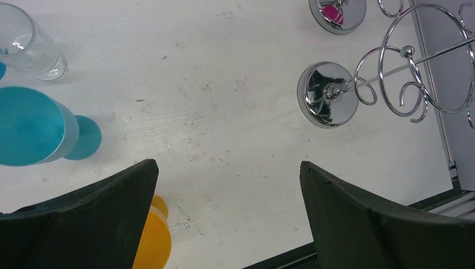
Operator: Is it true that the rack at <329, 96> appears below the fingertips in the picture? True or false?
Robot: False.
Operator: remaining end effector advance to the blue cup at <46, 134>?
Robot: Close to 4.6 inches.
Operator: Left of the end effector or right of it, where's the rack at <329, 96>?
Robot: Right, judging by the image.
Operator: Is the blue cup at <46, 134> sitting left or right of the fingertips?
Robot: I'm going with left.
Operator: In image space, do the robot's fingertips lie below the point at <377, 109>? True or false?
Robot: True.
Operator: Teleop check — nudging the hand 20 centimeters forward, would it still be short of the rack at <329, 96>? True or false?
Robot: True.
